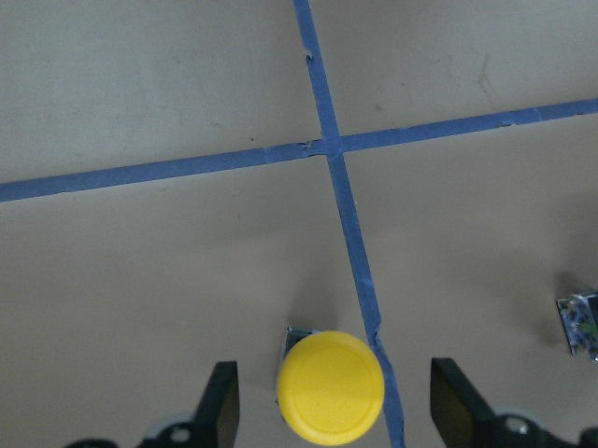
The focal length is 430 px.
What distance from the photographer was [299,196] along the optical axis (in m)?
0.24

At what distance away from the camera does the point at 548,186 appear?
265 millimetres

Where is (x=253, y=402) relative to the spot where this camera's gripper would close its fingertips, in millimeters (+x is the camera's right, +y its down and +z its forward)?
(-37, 32, 60)

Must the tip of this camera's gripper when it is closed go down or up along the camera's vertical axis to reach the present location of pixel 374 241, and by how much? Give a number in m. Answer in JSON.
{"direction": "up", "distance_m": 0.049}

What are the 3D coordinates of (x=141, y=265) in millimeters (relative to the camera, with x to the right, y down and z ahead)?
(-86, 23, 227)

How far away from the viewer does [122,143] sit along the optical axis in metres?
0.24

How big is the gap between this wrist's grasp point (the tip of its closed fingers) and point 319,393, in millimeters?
7

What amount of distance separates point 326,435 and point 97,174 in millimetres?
177

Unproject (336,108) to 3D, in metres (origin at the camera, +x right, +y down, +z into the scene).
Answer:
(0.019, -0.068, 0.260)

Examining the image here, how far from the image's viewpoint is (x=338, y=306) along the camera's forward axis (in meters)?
0.23

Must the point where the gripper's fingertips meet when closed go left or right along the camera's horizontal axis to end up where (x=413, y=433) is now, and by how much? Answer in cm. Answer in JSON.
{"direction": "right", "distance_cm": 4.6}

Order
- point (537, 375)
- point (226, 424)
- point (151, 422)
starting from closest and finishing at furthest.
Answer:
point (226, 424), point (151, 422), point (537, 375)

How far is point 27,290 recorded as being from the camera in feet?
0.72

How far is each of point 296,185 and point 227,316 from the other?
82 millimetres

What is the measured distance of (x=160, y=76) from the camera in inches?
9.90

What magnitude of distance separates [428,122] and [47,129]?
220 millimetres

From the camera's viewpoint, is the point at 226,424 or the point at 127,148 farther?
the point at 127,148

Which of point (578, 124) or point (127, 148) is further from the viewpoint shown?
point (578, 124)

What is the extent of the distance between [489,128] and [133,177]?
0.21 metres

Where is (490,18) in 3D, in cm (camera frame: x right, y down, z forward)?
(12.4, -13.5, 28.7)

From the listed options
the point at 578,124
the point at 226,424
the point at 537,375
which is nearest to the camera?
the point at 226,424

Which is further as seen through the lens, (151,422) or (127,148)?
(127,148)

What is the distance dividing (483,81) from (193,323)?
22.9cm

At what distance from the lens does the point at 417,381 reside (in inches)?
9.10

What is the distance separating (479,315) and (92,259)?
0.21 meters

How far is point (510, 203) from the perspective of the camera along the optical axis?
26.0 centimetres

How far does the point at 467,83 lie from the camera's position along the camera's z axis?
10.79 inches
